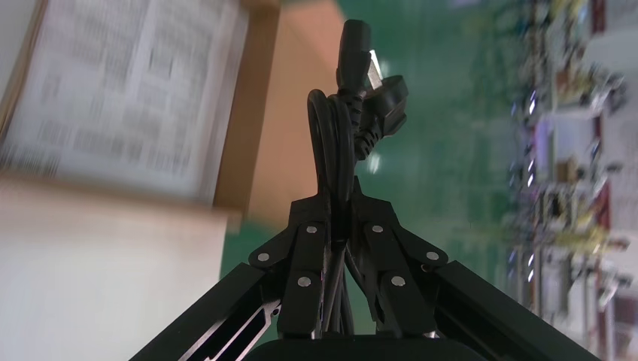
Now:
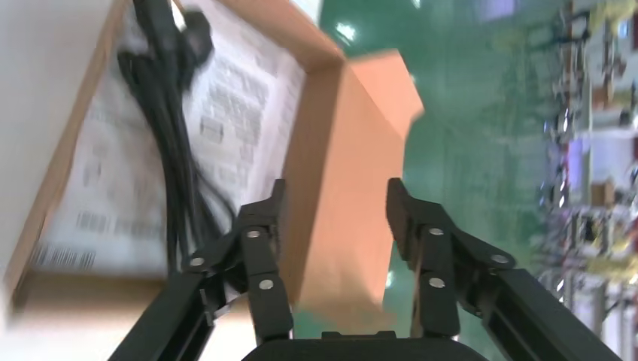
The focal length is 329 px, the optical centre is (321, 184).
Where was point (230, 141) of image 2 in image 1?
[178, 75]
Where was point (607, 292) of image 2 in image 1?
[572, 263]
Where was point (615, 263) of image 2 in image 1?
[579, 235]
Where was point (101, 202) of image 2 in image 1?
[58, 117]
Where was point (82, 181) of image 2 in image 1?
[38, 96]
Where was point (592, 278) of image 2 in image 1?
[559, 251]
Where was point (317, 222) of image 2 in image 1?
[259, 148]
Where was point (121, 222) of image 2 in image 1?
[77, 137]
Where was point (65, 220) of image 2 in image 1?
[25, 128]
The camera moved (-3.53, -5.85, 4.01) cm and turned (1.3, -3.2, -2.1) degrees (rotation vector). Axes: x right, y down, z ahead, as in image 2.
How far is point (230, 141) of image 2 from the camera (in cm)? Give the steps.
In image 1: (178, 75)
Lens distortion: small
Without the rotation = (178, 75) rotated by (-1.3, 3.2, 2.1) degrees = (204, 81)
Parallax in y = 81 − 141 = -60 px
Pixels from centre = 81 − 184 = -103 px
Depth = (focal length × move down − pixels from centre × move ahead) ÷ parallax = (329 × (-5.85) − (-103) × 4.01) ÷ (-60) = (-1924.65 − (-413.03)) ÷ (-60) = -1511.62 ÷ (-60) = 25.2 cm
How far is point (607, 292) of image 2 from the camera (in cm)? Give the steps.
In image 1: (572, 263)
Lens distortion: small
Without the rotation = (572, 263) rotated by (-1.3, 3.2, 2.1) degrees = (601, 285)
Parallax in y = 285 − 292 = -7 px, too small to triangulate
Estimated depth ≈ 407.6 cm
